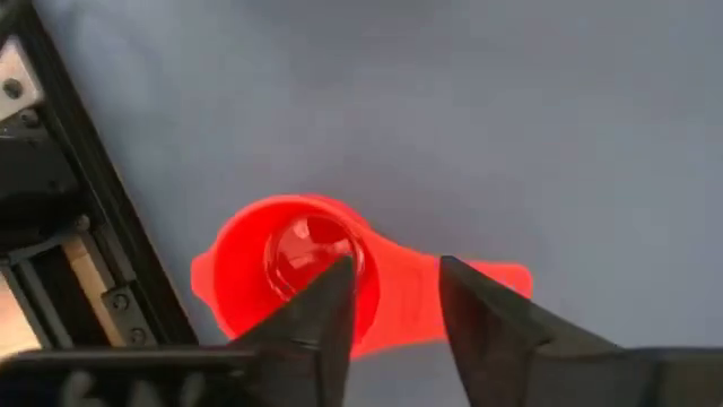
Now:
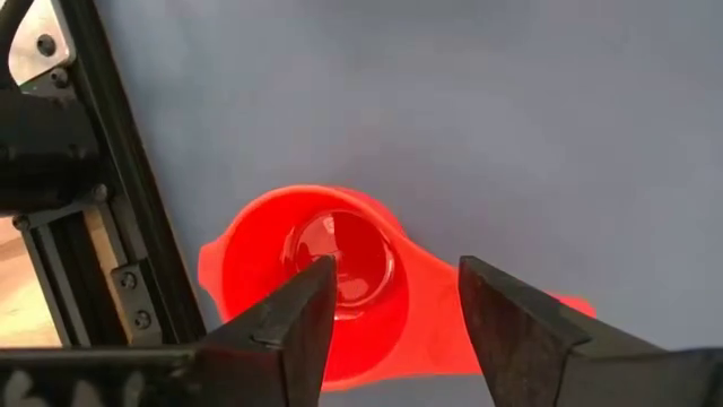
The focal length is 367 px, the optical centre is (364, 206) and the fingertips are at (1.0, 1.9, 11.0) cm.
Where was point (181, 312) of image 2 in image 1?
[173, 325]
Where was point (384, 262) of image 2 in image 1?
[356, 257]
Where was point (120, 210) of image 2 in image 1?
[103, 237]
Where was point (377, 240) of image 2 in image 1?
[349, 238]
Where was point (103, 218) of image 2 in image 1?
[87, 247]
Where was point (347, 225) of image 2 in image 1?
[318, 227]
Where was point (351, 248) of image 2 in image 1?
[324, 247]
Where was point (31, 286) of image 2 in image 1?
[14, 321]
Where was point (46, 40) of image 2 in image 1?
[13, 83]
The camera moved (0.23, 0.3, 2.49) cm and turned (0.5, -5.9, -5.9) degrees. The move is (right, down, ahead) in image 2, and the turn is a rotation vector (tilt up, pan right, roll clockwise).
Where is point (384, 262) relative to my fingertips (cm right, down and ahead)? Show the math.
Same point in image 1: (356, 257)
Lens distortion: small
With the camera's turn undone = (356, 257) rotated by (-0.5, 5.9, 5.9) degrees = (388, 261)
Shift in x = 388 - 384 = 4 px, too small to triangulate
Depth ≈ 16.1 cm
Right of the camera = (x - centre x) × depth / focal length = (384 - 364) × 16.1 / 367 = 0.9 cm
Down from the camera = (y - centre y) × depth / focal length = (262 - 206) × 16.1 / 367 = 2.5 cm
From the fingertips = (right, down, depth) - fingertips = (0.9, 2.5, 16.1) - (1.0, 1.9, 11.0) = (-0.1, 0.6, 5.1) cm
Between the fingers? no
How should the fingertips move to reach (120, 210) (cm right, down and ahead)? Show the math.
Same point in image 1: (103, 237)
Lens distortion: small
With the camera's turn undone = (103, 237) rotated by (-0.5, 5.9, 5.9) degrees = (154, 215)
Shift in x = 154 - 120 = 34 px
Pixels from centre = 154 - 364 = -210 px
Depth = (focal length × move right - pixels from centre × move ahead) / shift = (367 × 0.23 - (-210) × 2.49) / 34 = (84.41 - (-522.9)) / 34 = 607.31 / 34 = 17.9 cm
Right of the camera ≈ -12.1 cm
Down from the camera ≈ 0.2 cm
From the fingertips = (right, down, depth) - fingertips = (-12.1, 0.2, 17.9) - (1.0, 1.9, 11.0) = (-13.1, -1.7, 6.9) cm
Between the fingers? no
